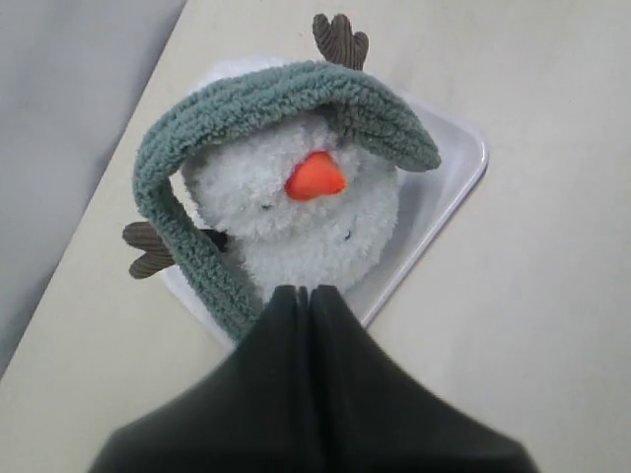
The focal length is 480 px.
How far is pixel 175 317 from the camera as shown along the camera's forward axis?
1.434 feet

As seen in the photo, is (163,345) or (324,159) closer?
(324,159)

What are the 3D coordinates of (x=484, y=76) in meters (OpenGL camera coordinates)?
(0.140, 0.113, -0.400)

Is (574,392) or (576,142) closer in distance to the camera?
(574,392)

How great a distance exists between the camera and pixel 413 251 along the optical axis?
369 mm

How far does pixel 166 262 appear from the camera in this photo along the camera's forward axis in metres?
0.310

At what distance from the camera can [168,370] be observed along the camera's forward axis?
42.2 cm

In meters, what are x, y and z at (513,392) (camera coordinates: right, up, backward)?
(0.131, -0.117, -0.322)

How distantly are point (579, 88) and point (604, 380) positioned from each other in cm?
21.0

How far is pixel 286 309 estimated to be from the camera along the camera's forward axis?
0.100m

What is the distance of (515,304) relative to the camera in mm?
338

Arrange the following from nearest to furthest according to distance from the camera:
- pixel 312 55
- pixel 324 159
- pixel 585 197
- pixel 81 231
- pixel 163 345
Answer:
pixel 324 159 → pixel 585 197 → pixel 163 345 → pixel 312 55 → pixel 81 231

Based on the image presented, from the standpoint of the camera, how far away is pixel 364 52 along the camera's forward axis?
32.0cm

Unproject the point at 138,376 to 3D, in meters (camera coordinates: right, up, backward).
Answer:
(-0.154, -0.143, -0.431)

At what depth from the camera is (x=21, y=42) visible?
43.0 centimetres

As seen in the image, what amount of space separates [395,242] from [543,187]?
0.373ft

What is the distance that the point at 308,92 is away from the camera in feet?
0.725

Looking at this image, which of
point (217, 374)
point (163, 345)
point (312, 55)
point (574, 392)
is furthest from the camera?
point (312, 55)

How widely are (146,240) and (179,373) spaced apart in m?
0.170

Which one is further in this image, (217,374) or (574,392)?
(574,392)

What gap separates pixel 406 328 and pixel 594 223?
0.148 metres

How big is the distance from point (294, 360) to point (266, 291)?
0.759ft

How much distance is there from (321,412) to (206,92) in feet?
0.580
